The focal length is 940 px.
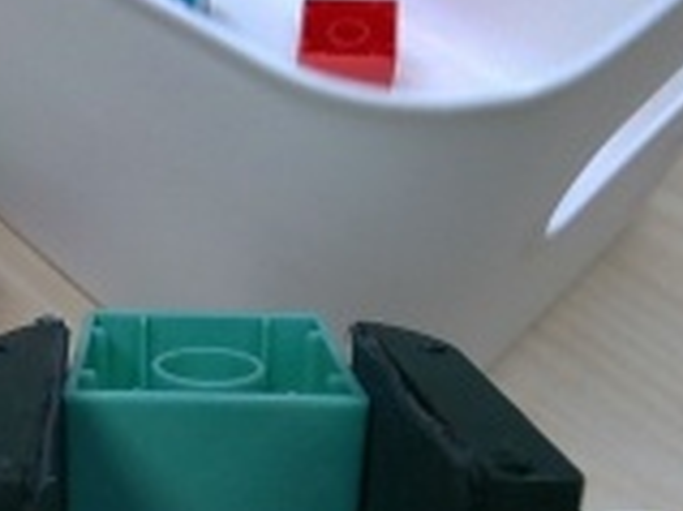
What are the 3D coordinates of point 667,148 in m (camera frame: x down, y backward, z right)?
(-0.026, -0.258, 0.078)

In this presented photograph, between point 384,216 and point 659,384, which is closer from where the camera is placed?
point 384,216

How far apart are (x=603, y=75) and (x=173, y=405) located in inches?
3.53

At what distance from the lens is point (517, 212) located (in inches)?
6.76

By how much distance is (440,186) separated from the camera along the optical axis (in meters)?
0.151

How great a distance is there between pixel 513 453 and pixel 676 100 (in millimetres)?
168

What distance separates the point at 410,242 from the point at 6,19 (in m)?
0.095

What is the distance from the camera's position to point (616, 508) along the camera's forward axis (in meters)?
0.265

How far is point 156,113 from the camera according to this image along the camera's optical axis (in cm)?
17.1

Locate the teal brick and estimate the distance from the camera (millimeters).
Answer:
(212, 474), 94 millimeters

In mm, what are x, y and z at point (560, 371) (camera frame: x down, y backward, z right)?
(34, -288, 61)

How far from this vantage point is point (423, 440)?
8.5 cm

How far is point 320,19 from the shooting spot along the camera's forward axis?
327 mm

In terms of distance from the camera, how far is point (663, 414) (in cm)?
28.4

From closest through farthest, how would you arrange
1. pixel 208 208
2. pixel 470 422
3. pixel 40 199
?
pixel 470 422, pixel 208 208, pixel 40 199

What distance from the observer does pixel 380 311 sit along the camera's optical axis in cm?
18.4

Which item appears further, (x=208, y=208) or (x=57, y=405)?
(x=208, y=208)

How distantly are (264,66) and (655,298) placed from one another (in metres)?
0.200
